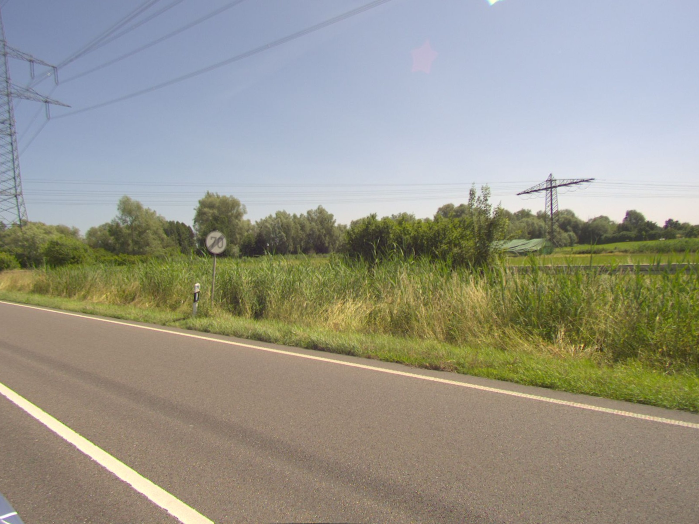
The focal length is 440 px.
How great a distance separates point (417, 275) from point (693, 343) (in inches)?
214

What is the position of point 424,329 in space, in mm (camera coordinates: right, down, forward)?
(1491, 1319, 8832)

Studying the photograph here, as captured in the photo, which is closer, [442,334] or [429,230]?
[442,334]

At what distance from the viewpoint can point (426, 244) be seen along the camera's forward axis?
1745cm

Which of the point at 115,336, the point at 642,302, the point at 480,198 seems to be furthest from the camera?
the point at 480,198

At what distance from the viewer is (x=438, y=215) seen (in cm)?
1793

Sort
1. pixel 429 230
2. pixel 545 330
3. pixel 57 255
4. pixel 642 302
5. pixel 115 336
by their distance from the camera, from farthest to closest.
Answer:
pixel 57 255 → pixel 429 230 → pixel 115 336 → pixel 545 330 → pixel 642 302

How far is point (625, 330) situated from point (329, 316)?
6359 millimetres

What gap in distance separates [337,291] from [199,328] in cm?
370

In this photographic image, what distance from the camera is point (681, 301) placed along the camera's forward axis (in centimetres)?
699

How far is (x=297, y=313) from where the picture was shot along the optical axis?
36.3ft

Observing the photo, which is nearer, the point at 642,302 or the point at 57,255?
the point at 642,302

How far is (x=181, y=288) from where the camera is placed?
15121mm

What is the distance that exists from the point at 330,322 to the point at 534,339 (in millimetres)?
4532

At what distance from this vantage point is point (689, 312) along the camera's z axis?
7.55m

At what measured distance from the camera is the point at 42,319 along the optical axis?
40.6ft

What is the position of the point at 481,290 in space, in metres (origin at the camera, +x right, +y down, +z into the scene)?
(2.75, 0.58, 9.34)

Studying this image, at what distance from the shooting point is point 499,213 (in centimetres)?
1662

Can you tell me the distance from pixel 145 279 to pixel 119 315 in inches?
135

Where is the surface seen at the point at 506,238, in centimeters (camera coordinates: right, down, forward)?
(571, -85, 1645)

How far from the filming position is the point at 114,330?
401 inches

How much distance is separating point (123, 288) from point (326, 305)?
977cm

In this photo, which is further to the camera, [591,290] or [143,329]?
[143,329]
